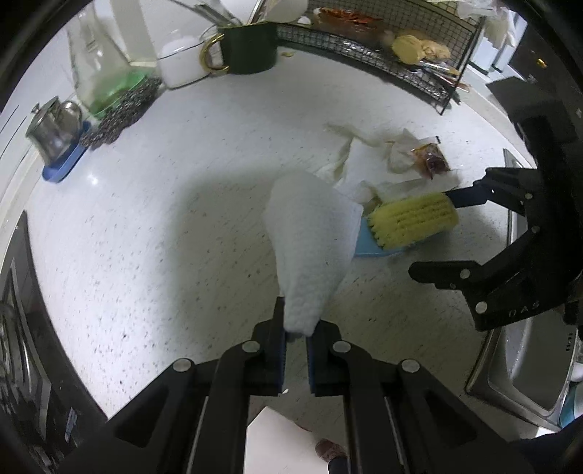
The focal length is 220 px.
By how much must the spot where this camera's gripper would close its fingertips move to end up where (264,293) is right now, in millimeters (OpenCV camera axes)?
(-21, -1, 20)

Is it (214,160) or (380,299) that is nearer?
(380,299)

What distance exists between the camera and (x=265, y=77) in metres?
0.238

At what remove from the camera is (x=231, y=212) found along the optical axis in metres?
0.170

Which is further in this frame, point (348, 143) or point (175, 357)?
point (348, 143)

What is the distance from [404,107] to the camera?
0.757 ft

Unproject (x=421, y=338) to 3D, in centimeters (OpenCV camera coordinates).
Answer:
(9.9, 7.3, 14.2)

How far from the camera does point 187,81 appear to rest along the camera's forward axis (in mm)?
222

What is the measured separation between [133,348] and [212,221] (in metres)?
0.128

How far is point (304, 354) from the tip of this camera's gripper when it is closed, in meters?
0.041

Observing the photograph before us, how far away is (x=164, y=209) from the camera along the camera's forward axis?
0.168 metres

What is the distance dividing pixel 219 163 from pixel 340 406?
8.83 inches

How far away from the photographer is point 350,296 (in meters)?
0.152

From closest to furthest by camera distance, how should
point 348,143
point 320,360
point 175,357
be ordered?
point 320,360 < point 175,357 < point 348,143

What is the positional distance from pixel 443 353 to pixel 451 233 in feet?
0.360

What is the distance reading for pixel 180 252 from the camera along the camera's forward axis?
6.18 inches

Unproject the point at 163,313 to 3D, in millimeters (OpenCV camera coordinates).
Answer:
(-100, 52, 141)

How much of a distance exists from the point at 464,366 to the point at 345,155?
0.746ft

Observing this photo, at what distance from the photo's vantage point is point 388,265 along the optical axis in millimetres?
160

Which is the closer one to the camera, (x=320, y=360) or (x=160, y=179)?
(x=320, y=360)

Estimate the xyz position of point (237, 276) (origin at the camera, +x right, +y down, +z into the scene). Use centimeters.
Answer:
(-4.1, 2.2, 15.4)

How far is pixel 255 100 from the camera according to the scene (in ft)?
0.715

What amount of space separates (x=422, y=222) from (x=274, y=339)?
14.0cm

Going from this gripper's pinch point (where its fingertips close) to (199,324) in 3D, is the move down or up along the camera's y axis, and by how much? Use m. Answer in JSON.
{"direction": "down", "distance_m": 0.022}

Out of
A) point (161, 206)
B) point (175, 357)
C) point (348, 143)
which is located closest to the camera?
point (175, 357)

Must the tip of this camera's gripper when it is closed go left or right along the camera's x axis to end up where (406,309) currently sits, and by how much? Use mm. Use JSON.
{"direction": "right", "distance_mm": 86}

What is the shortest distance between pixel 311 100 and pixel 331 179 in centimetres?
12.2
